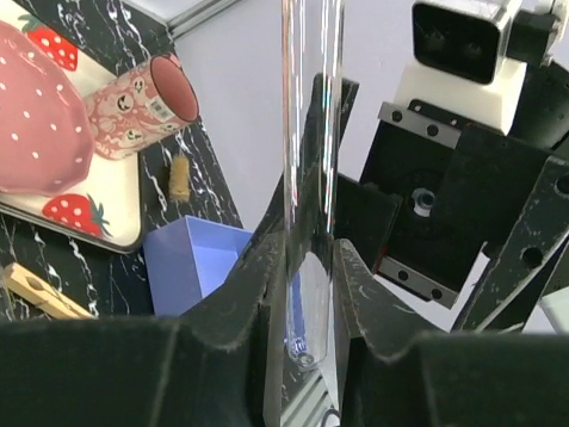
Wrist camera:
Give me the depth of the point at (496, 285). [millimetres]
180 mm
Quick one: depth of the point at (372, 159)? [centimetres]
25.0 cm
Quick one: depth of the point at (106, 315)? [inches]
19.6 in
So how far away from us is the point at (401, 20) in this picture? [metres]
0.800 m
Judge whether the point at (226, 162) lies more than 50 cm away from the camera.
yes
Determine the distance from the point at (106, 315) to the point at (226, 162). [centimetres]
44.7 cm
